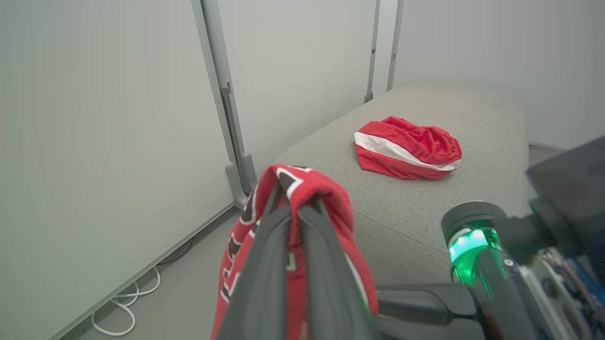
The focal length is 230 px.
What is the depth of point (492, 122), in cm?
68.7
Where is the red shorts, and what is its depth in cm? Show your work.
Location: (406, 148)
Opposite edges: (354, 137), (460, 163)
Span in the image = √((460 - 354)² + (163 - 137)²) = 109 px
True span ≈ 22.6 cm
Depth = focal length · true span / span in the image = 230 · 22.6 / 109 = 47.7 cm
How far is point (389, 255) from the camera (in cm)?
40.2
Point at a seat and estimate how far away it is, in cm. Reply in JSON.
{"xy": [472, 123], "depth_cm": 66.7}
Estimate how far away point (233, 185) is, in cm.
85.9
